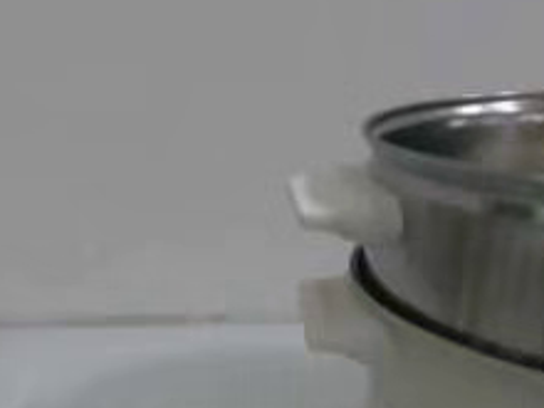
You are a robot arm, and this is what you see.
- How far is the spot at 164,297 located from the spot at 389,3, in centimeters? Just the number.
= 31
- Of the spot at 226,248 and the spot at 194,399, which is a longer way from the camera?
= spot at 226,248
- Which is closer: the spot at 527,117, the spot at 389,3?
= spot at 527,117
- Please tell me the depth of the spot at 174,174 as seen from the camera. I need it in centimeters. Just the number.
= 71
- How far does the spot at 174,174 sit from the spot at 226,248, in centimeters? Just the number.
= 8
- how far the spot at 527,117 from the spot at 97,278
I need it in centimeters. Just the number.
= 39
